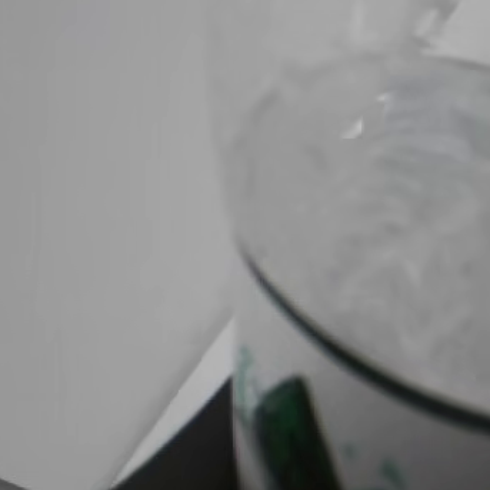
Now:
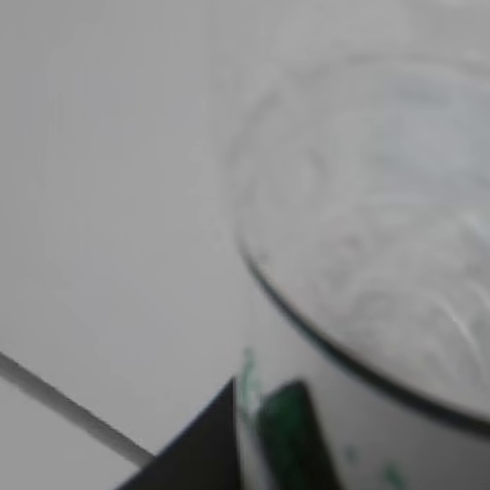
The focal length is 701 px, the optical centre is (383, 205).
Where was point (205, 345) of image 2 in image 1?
[73, 362]
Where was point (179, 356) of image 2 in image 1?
[46, 378]
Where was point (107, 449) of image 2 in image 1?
out of view
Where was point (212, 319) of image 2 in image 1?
[76, 333]
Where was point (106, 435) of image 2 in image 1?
out of view
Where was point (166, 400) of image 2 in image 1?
[40, 428]
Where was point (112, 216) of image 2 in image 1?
out of view
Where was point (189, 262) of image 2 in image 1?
[39, 276]
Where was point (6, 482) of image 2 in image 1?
out of view
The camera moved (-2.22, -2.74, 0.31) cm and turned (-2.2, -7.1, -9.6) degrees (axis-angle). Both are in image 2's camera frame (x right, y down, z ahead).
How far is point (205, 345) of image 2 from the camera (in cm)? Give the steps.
In image 1: (73, 362)
Lens distortion: small
Without the rotation = (73, 362) rotated by (2.2, 7.1, 9.6) degrees = (155, 284)
Disparity in y = 284 − 345 = -61 px
Pixels from centre = 284 − 205 = 79 px
Depth = (focal length × move down − pixels from centre × move ahead) / disparity = (701 × (-2.74) − 79 × 0.31) / (-61) = (-1920.74 − 24.49) / (-61) = -1945.23 / (-61) = 31.9 cm
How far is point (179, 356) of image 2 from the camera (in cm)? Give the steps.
In image 1: (46, 378)
Lens distortion: small
Without the rotation = (46, 378) rotated by (2.2, 7.1, 9.6) degrees = (129, 294)
Disparity in y = 294 − 356 = -62 px
Pixels from centre = 294 − 205 = 89 px
Depth = (focal length × move down − pixels from centre × move ahead) / disparity = (701 × (-2.74) − 89 × 0.31) / (-62) = (-1920.74 − 27.59) / (-62) = -1948.33 / (-62) = 31.4 cm
